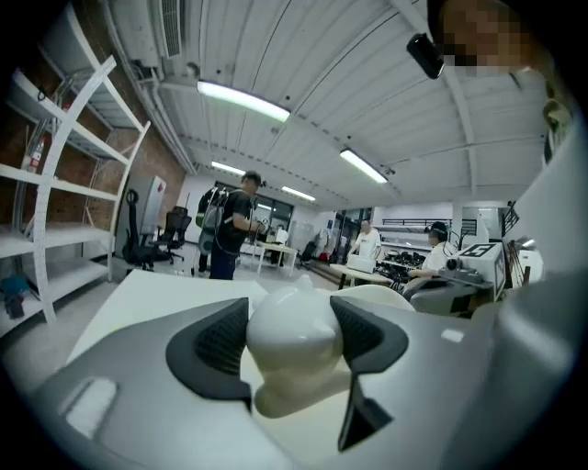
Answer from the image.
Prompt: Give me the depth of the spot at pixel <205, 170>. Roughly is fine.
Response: The spot at pixel <205, 170> sits about 456 centimetres away.

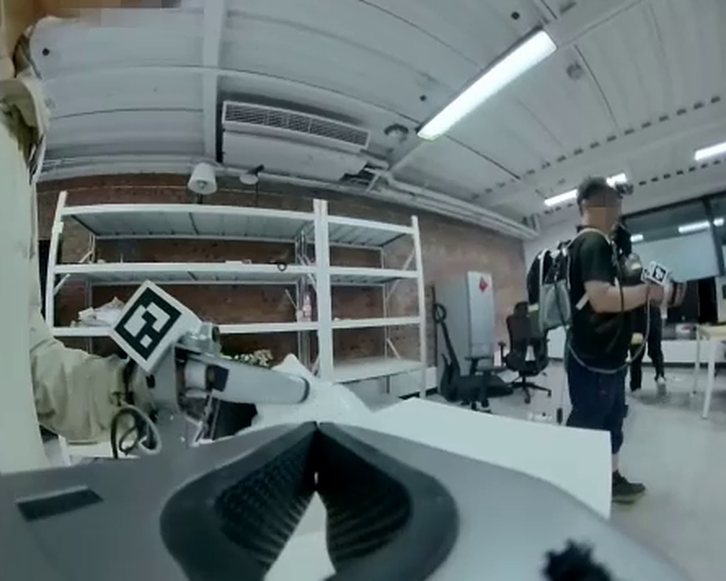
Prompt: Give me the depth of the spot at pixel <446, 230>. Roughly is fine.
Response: The spot at pixel <446, 230> sits about 381 centimetres away.

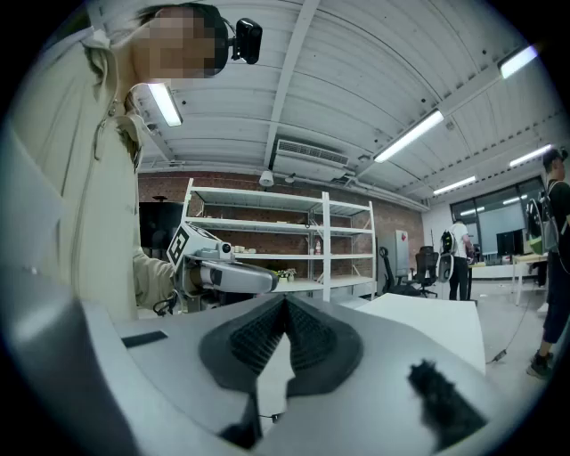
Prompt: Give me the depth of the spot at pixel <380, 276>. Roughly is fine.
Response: The spot at pixel <380, 276> sits about 267 centimetres away.

